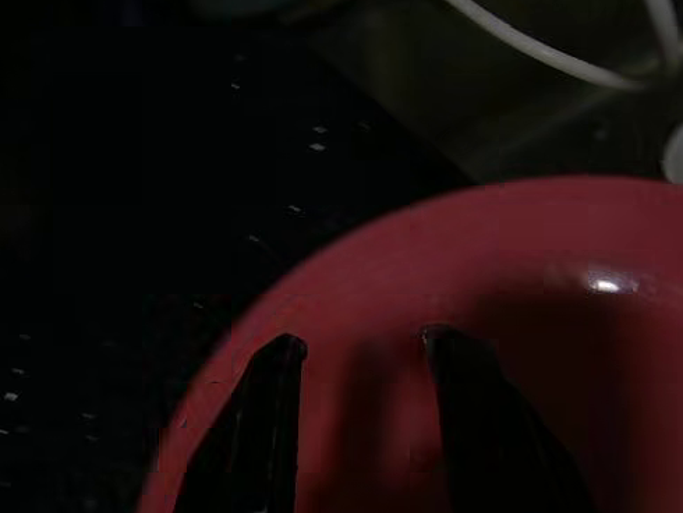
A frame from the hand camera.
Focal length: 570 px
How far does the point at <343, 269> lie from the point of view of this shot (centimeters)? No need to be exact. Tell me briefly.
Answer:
17 cm.
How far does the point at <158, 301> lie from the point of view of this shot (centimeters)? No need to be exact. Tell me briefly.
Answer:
22 cm.
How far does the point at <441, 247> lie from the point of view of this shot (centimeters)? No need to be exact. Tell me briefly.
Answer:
17 cm.
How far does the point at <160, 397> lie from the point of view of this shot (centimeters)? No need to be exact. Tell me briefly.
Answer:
19 cm.
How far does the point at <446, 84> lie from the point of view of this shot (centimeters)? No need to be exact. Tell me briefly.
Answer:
42 cm.
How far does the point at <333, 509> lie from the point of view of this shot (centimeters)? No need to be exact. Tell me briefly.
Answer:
14 cm.
